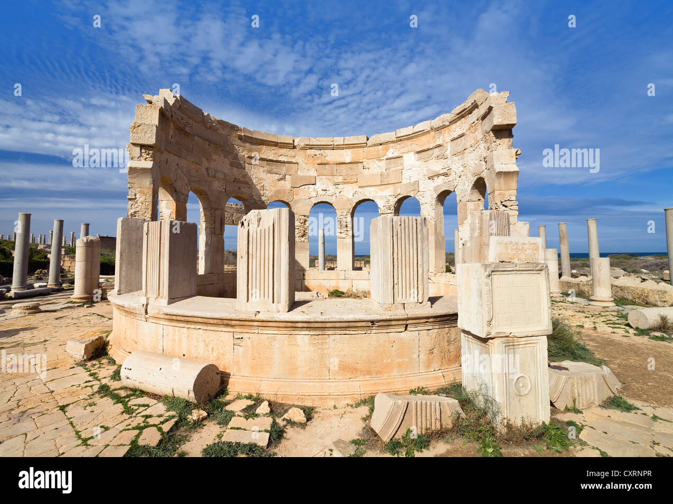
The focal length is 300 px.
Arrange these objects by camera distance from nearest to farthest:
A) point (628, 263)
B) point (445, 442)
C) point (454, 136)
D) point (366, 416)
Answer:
point (445, 442)
point (366, 416)
point (454, 136)
point (628, 263)

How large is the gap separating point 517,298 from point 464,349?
0.99m

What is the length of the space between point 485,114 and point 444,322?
679cm

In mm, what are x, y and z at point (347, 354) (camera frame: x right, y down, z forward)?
(154, 1502, 4348)

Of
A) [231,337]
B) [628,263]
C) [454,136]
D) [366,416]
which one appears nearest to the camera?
[366,416]

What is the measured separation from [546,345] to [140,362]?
18.2ft

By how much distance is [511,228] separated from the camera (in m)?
7.69

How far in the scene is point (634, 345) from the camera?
7.09 m

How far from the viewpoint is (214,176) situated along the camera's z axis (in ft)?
34.4

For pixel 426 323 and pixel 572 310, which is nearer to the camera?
pixel 426 323

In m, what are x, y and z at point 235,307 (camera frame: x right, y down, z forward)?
(-1.60, 0.89, 4.72)

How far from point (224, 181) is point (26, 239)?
41.3 feet

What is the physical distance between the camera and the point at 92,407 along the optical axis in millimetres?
3946

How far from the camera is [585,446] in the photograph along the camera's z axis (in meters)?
3.10

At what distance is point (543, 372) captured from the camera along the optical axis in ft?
11.5

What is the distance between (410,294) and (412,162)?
773cm

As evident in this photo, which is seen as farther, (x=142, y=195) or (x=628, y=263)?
(x=628, y=263)

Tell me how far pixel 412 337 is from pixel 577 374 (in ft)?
7.16

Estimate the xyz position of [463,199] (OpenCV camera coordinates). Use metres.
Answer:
(4.11, -1.72, 9.63)

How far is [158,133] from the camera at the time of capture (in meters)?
8.00

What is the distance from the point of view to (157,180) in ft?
26.6

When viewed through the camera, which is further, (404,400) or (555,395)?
(555,395)

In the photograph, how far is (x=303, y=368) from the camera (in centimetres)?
433
